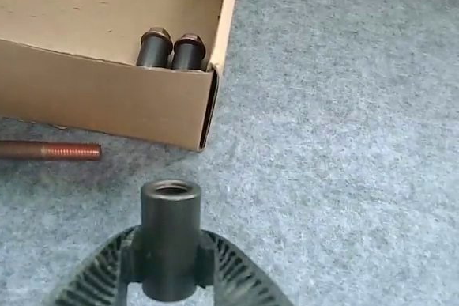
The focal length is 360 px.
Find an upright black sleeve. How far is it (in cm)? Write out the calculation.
Location: (170, 221)
Edge pixels: (141, 240), (198, 240)
Size in pixels = 198 - 141 = 57 px
True size ≈ 1.8 cm
Distance = focal length · true size / size in pixels = 360 · 1.8 / 57 = 11.4 cm
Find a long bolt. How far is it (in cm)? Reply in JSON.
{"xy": [28, 150], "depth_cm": 18.4}
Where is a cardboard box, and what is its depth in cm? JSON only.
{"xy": [88, 86], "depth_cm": 16.4}
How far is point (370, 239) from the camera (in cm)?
18.7
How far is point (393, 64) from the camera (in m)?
0.255
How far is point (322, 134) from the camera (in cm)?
21.8
